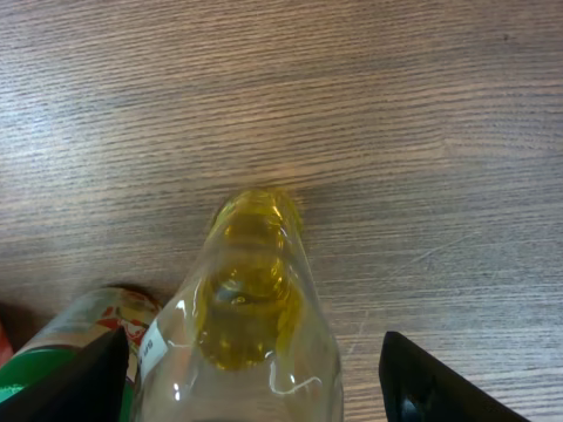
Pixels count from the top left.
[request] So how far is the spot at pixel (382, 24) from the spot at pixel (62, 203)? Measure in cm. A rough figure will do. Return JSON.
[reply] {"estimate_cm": 18}
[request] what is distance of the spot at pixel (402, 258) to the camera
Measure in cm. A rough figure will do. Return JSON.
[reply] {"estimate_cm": 20}
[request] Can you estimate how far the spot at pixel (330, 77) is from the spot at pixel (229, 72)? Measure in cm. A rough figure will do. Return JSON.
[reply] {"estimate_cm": 5}
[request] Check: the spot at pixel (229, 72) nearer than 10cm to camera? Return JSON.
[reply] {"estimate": false}
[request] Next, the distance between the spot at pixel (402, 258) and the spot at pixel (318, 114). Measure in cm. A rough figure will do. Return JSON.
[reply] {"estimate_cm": 9}
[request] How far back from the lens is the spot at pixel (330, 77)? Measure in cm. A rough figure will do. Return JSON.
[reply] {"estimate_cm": 18}
